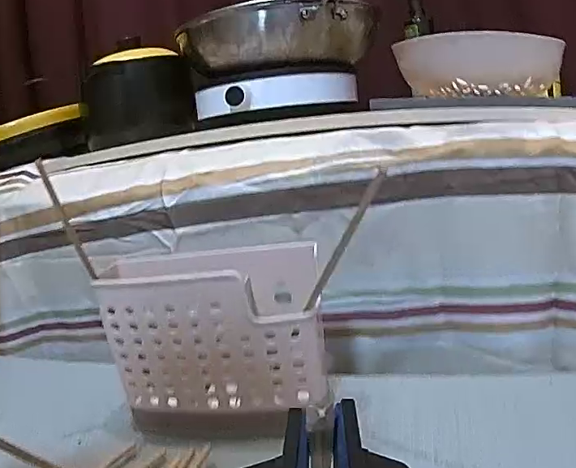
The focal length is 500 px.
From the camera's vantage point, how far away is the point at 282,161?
0.559 meters

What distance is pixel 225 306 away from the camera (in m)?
0.369

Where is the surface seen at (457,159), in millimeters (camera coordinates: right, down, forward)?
(172, -79, 483)

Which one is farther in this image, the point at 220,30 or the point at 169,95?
the point at 169,95

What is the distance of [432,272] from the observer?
517 millimetres

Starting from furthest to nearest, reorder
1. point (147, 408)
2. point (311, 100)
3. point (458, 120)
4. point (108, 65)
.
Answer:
1. point (108, 65)
2. point (311, 100)
3. point (458, 120)
4. point (147, 408)

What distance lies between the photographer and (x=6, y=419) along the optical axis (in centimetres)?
45.0

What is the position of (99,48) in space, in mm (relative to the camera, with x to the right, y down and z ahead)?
(-478, -481, 1137)

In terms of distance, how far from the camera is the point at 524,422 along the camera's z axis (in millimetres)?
347

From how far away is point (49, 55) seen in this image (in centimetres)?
117.6

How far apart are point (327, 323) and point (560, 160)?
0.318m

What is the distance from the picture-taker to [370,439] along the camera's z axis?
365mm

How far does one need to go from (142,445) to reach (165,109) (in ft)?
1.955

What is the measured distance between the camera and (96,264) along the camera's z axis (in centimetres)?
65.9

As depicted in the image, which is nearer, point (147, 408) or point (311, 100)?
point (147, 408)

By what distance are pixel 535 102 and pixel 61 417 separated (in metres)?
0.636

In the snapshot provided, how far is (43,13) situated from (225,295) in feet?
3.916

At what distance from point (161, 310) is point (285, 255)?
113 mm

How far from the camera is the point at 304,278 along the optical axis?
0.413 meters

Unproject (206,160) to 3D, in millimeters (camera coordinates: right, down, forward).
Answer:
(-102, -93, 612)

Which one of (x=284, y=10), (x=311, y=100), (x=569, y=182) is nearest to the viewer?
(x=569, y=182)

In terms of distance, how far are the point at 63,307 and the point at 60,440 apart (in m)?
0.331
